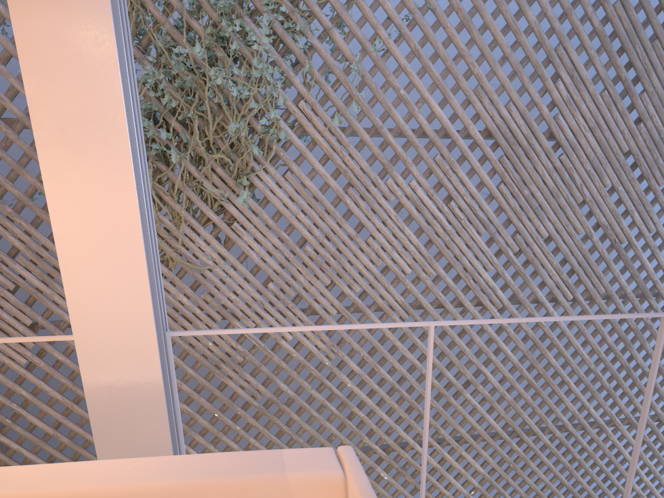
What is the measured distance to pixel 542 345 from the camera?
311cm

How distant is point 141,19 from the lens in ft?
8.44

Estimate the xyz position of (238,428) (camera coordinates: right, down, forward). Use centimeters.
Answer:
(-47, 85, 269)

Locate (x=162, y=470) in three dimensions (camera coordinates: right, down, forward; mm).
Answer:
(-252, 307, 767)

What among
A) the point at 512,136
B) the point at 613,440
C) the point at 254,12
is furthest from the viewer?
the point at 613,440

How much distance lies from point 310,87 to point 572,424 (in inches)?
94.1

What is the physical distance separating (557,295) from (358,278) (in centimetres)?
112

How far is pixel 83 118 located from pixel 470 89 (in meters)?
2.19

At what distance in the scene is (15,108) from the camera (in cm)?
246

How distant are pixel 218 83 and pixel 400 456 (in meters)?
1.93

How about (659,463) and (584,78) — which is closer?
(584,78)

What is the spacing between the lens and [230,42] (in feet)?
8.85

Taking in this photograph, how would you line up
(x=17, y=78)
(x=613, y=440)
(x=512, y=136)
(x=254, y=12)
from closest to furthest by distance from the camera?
1. (x=17, y=78)
2. (x=254, y=12)
3. (x=512, y=136)
4. (x=613, y=440)

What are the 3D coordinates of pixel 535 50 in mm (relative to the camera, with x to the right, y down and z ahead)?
(929, -835, 3074)

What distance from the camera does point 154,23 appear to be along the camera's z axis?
8.71 feet

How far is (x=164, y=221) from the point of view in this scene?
8.53 feet

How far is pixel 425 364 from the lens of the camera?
168 inches

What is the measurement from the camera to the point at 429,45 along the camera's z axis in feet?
13.8

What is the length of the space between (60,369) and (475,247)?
2.88 meters

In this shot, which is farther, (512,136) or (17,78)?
(512,136)

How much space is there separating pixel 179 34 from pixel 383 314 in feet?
4.63

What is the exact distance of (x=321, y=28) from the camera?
410cm

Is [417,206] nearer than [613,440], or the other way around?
[417,206]
